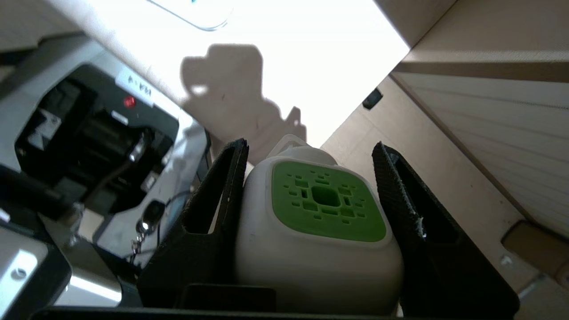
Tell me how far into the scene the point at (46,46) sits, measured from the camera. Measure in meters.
The depth is 0.687 meters.
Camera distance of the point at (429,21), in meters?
It's roughly 0.299 meters from the lens.
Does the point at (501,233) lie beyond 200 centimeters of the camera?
No.
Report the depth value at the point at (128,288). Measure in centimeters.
The point at (128,288) sits about 30.2 centimeters away.
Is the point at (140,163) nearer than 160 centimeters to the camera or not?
Yes.
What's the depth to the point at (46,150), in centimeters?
Somewhere near 77.7 centimeters.
